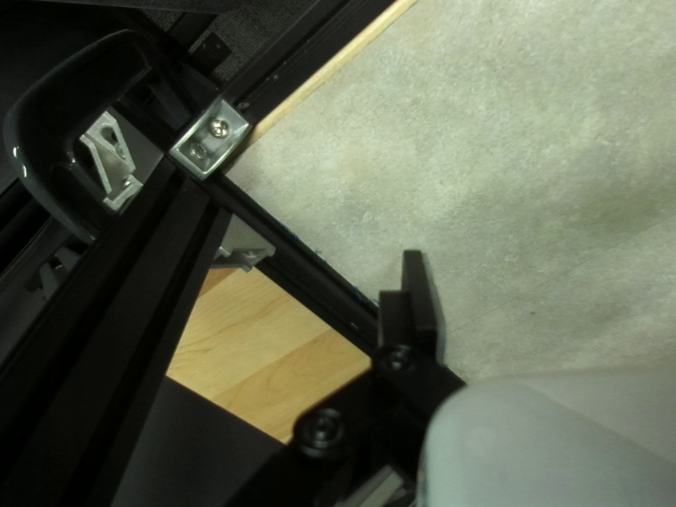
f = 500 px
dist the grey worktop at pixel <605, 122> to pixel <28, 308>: 55 cm
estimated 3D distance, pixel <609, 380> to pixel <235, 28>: 113 cm
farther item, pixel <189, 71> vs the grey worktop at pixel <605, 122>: pixel <189, 71>
